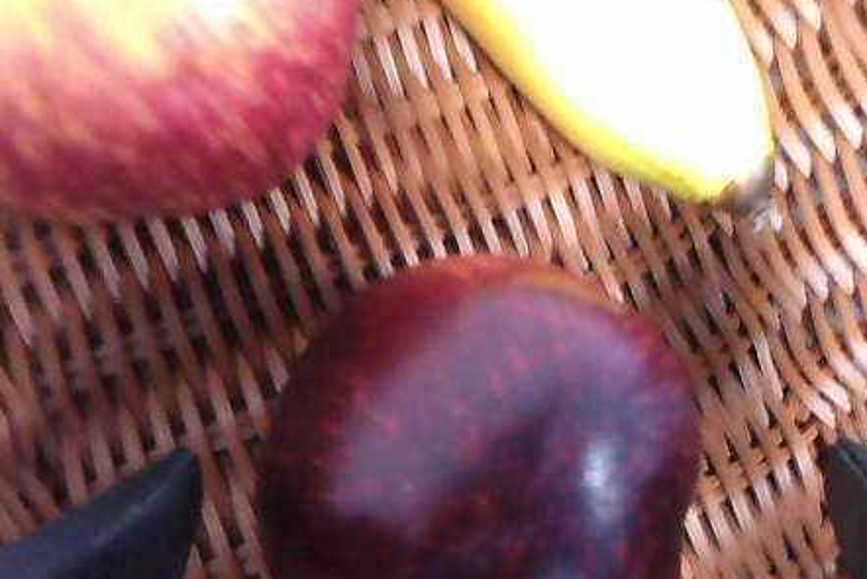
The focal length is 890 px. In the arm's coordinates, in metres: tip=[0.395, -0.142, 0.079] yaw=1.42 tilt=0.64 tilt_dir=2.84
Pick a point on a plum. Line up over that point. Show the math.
Plum: at (477, 481)
Going straight down, the gripper lands at: (524, 468)
Error right in the image ≈ -0.008 m
Error up in the image ≈ -0.002 m
Image right, in the arm's axes = (cos(yaw), sin(yaw)) = (cos(1.42), sin(1.42)) = (0.150, 0.989)
Image up, in the arm's axes = (-sin(yaw), cos(yaw)) = (-0.989, 0.150)
Move = error right * image right + error up * image up = -0.008 * (0.150, 0.989) + (-0.002) * (-0.989, 0.150) = (0.001, -0.008) m
Goal = tip + move = (0.395, -0.142) + (0.001, -0.008) = (0.396, -0.150) m
Length of the move = sqrt(0.001^2 + (-0.008)^2) = 0.008 m
Lined up already (within 0.02 m)? 0.008 < 0.02, so yes
